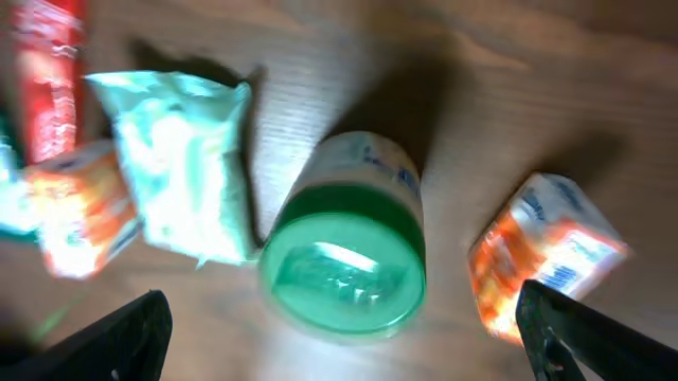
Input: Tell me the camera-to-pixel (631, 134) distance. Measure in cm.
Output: 16.8
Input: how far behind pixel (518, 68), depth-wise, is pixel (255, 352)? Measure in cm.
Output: 15.1
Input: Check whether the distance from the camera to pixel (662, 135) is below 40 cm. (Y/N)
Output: Y.
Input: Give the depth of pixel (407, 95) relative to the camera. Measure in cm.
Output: 17.7
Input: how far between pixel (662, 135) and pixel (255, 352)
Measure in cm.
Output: 32.7
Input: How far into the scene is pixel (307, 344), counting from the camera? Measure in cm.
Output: 29.4
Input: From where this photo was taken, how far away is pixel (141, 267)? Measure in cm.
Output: 28.1
